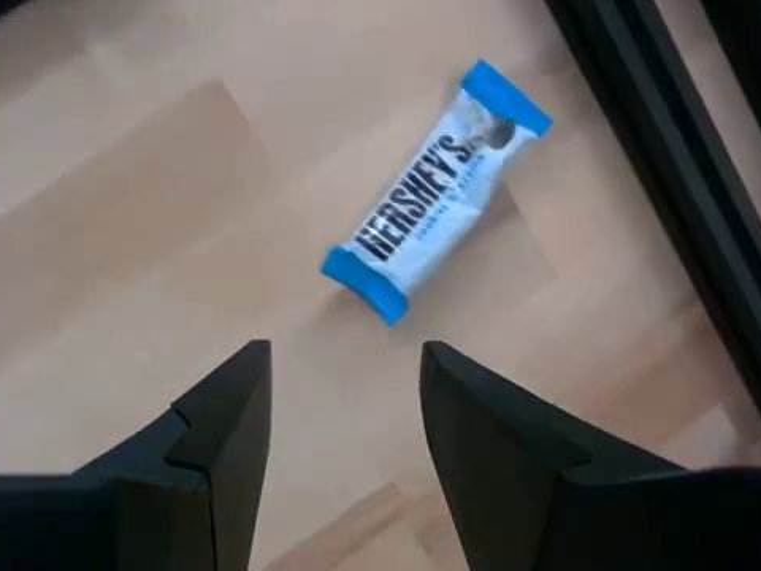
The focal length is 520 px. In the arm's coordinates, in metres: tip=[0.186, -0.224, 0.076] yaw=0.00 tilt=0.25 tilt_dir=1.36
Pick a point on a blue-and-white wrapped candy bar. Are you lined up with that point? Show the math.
Blue-and-white wrapped candy bar: pixel (435, 189)
Where the gripper would land: (326, 303)
Gap right in the image ≈ 0.037 m
Gap up in the image ≈ 0.042 m
Image right, in the arm's axes = (cos(yaw), sin(yaw)) = (cos(0.00), sin(0.00)) = (1.000, 0.000)
Image up, in the arm's axes = (-sin(yaw), cos(yaw)) = (0.000, 1.000)
Move = gap right × image right + gap up × image up = 0.037 × (1.000, 0.000) + 0.042 × (0.000, 1.000) = (0.037, 0.042) m
Target = tip + move = (0.186, -0.224) + (0.037, 0.042) = (0.223, -0.182) m
Length of the move = √(0.037² + 0.042²) = 0.056 m
Lined up (within 0.02 m)? 0.056 ≥ 0.02, so no
